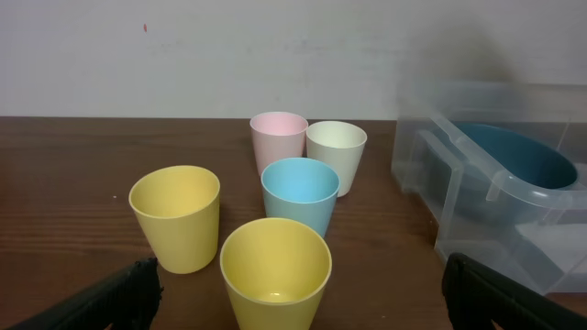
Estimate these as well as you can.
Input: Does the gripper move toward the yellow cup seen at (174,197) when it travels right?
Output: no
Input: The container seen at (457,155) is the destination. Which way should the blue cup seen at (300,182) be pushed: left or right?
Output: right
